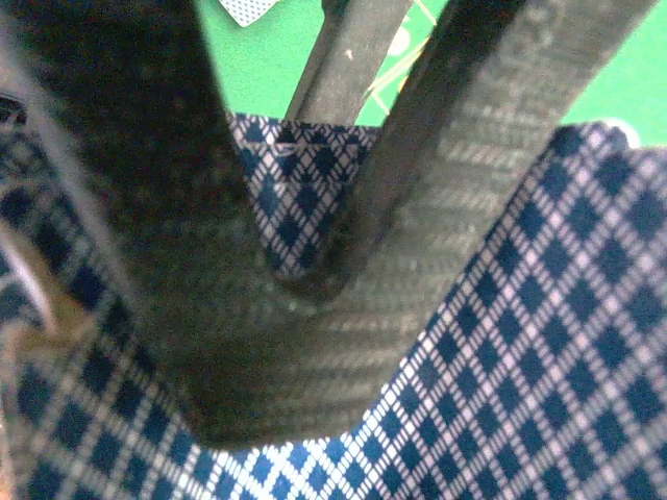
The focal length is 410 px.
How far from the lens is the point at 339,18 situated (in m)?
0.068

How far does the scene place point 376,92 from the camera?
246mm

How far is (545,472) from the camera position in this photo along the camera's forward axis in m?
0.032

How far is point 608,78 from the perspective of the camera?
23.8 centimetres

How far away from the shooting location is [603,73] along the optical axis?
0.239m

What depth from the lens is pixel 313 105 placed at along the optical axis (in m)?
0.072

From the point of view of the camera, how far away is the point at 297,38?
24.6 centimetres

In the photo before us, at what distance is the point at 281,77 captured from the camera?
249mm

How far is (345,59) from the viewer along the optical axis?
0.071 metres
